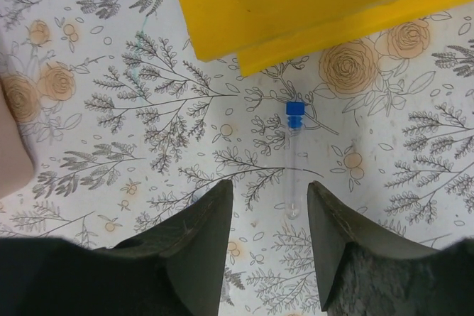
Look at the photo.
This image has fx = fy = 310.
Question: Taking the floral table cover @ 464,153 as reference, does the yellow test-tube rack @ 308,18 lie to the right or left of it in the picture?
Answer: left

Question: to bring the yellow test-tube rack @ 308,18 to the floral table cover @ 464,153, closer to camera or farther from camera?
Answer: farther

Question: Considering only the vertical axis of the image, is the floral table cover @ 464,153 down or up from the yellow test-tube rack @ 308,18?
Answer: down

